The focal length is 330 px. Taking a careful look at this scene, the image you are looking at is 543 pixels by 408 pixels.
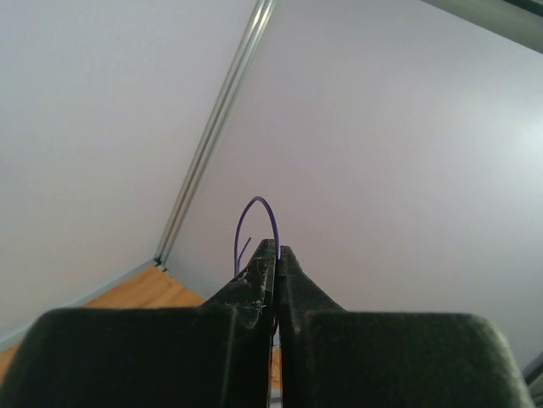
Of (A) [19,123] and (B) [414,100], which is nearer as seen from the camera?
(A) [19,123]

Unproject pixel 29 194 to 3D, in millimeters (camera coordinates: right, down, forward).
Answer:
(-389, -20, 514)

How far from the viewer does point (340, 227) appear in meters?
0.886

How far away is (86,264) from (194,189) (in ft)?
1.183

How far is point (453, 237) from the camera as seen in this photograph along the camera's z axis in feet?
2.635

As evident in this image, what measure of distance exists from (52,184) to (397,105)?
28.57 inches

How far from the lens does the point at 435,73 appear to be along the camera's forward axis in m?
0.740

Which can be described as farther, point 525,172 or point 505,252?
point 505,252

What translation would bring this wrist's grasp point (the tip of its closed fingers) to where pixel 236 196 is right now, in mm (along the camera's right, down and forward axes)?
(-116, -48, 811)

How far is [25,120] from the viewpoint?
0.446m

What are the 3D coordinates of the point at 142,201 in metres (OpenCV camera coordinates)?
(-0.331, -0.015, 0.813)

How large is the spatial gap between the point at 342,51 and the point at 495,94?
0.353 meters

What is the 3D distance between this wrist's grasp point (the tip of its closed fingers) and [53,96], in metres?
0.480

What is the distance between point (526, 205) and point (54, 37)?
36.83 inches

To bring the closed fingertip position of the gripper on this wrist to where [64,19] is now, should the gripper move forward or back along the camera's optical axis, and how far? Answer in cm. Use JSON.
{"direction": "forward", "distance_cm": 27.5}

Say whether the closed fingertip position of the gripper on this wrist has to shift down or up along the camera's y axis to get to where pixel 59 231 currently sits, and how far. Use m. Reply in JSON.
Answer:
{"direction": "down", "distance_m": 0.027}

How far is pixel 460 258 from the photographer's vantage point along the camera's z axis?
31.88 inches

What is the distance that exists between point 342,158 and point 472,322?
0.835m

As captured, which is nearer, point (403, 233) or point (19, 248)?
point (19, 248)

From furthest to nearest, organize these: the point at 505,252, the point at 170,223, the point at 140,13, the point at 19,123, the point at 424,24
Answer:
the point at 170,223
the point at 505,252
the point at 424,24
the point at 140,13
the point at 19,123

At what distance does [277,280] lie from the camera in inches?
3.93

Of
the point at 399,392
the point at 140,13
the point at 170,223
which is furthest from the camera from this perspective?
the point at 170,223

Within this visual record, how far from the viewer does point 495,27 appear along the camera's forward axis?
719 mm

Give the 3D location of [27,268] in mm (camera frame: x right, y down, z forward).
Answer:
(-448, 110, 588)

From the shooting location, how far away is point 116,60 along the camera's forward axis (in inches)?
20.82

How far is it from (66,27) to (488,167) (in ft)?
2.745

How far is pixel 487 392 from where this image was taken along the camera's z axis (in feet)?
0.097
